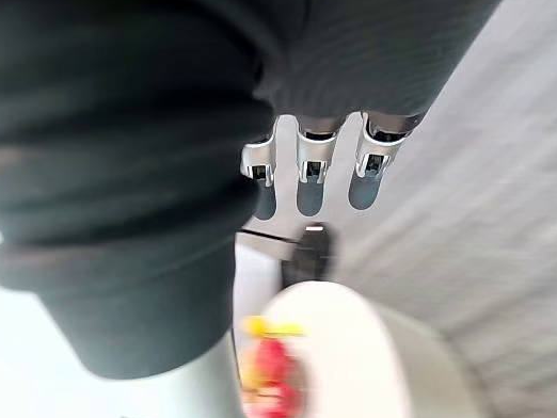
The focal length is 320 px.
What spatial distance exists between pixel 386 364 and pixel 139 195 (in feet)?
1.734

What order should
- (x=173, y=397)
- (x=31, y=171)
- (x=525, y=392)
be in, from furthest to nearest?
1. (x=525, y=392)
2. (x=173, y=397)
3. (x=31, y=171)

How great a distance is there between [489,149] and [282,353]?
628 mm

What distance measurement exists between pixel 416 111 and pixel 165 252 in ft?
0.240

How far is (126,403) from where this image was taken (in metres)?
0.070

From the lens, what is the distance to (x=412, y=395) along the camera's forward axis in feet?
1.558

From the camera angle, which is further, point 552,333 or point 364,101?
point 552,333

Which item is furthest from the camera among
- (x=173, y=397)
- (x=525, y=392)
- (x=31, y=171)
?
(x=525, y=392)

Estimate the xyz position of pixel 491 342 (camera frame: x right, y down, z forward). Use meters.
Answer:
(0.375, 0.236, 0.536)

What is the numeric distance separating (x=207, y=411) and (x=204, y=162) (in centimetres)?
6.2

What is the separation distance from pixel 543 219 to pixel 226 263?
2.250ft

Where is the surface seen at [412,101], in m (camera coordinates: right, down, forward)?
(0.033, -0.026, 0.080)

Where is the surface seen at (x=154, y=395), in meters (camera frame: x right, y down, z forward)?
(-0.028, 0.042, 0.069)

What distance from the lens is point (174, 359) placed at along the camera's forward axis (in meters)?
0.066

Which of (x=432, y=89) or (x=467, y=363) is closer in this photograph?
(x=432, y=89)

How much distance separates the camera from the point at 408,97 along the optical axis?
0.077 m

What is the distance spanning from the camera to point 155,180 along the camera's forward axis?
5.0 centimetres

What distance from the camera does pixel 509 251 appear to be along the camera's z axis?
0.580 meters

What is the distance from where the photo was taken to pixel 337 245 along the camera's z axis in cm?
103.6

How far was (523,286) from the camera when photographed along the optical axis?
1.759ft

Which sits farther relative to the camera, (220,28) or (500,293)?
(500,293)

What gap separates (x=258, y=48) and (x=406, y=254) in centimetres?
80.2

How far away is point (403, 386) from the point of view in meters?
0.471
